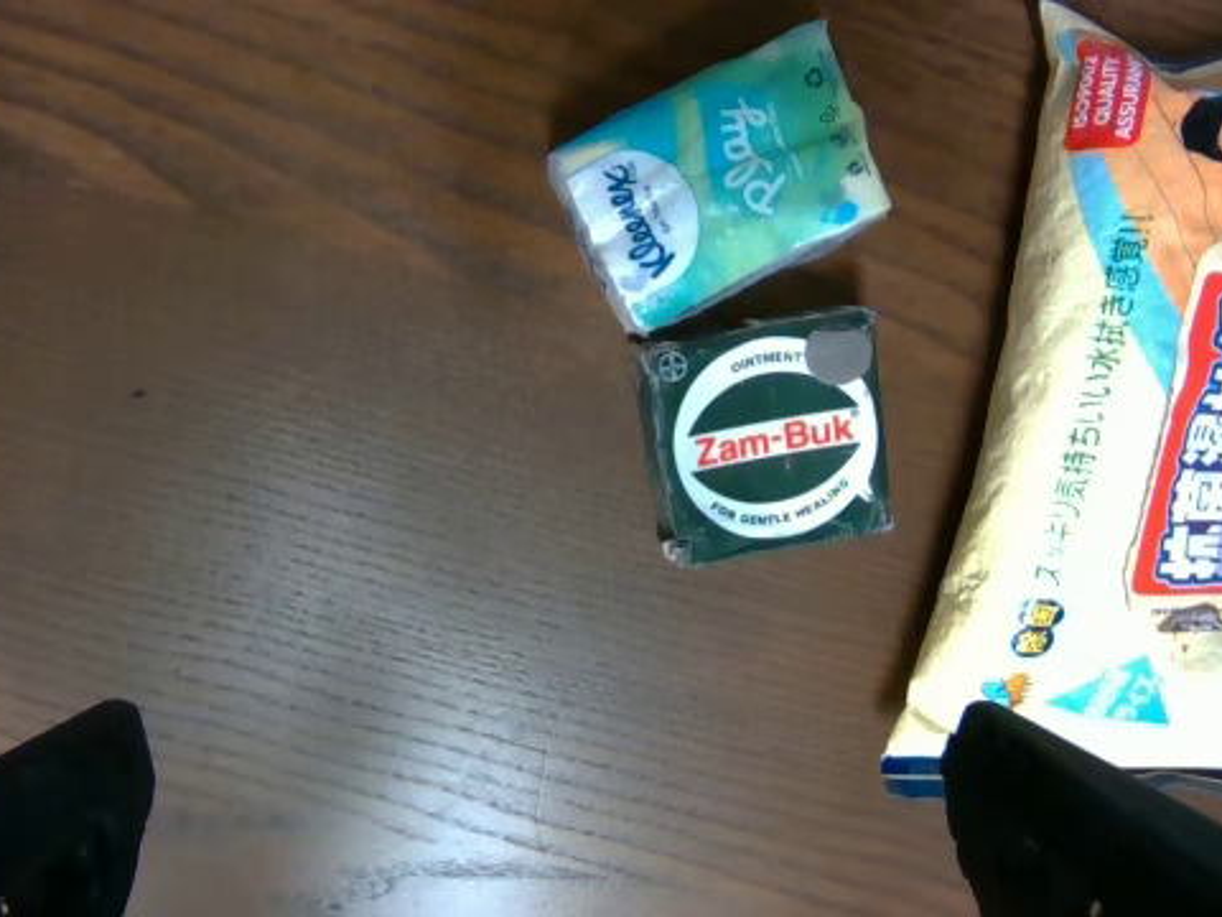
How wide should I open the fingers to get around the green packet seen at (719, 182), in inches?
2.0 in
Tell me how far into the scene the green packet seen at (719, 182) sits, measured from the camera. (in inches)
8.0 in
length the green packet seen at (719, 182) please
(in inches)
3.0 in
